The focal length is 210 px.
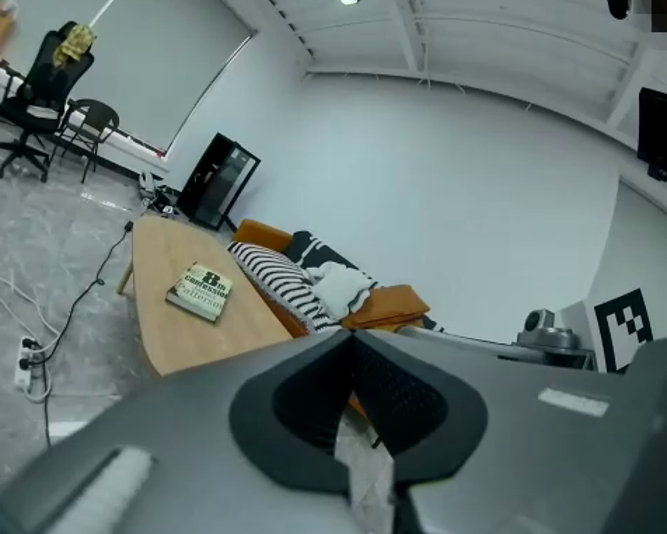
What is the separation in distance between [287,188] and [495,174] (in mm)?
2123

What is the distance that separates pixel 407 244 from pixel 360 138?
1.255 metres

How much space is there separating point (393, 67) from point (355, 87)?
1.899ft

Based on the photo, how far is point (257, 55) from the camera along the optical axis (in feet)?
6.272

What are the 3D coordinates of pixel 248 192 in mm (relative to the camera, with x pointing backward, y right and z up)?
(-2742, -1202, 1000)

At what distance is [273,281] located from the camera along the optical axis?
4.439 feet

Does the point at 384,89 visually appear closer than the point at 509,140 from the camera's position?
No

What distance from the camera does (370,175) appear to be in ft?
5.970

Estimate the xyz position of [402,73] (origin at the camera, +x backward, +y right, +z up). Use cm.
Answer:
(-159.3, 71.7, 203.6)

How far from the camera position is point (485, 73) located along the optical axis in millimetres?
1148

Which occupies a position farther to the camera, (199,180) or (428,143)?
(199,180)

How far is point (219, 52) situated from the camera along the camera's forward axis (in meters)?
1.693

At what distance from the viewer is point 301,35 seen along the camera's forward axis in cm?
189.0

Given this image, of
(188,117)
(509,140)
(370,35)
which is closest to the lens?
(509,140)

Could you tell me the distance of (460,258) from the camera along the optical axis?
1383mm

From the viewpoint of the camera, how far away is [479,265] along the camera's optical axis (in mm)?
1308

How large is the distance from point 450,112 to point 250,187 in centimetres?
264.0

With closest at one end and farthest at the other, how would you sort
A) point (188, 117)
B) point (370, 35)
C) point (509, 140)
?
point (509, 140), point (370, 35), point (188, 117)

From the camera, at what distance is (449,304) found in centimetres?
139.5

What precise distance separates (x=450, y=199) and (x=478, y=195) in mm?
223

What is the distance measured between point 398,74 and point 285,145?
167.9 centimetres

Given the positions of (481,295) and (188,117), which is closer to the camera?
(481,295)

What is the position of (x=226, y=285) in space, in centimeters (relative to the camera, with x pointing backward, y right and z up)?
(-77.0, -40.2, -7.7)
